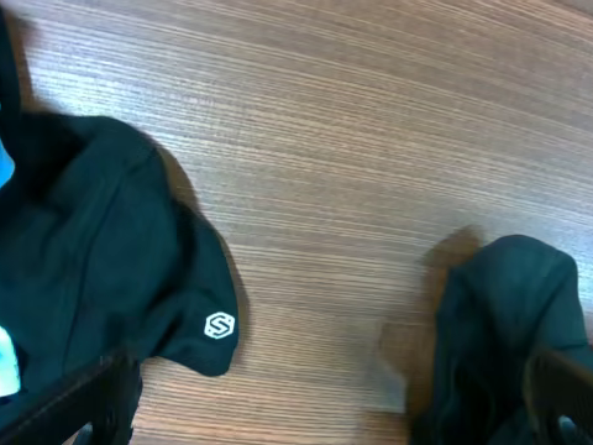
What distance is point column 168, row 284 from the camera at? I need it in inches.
10.0 inches
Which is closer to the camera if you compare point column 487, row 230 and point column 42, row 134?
point column 42, row 134
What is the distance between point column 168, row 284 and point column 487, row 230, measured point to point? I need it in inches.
9.4 inches
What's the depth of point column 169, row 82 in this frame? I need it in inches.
11.0 inches
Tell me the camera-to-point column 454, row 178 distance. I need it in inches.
11.9 inches
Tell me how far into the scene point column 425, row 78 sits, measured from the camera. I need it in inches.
11.8 inches
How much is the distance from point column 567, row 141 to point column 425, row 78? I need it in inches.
5.3 inches
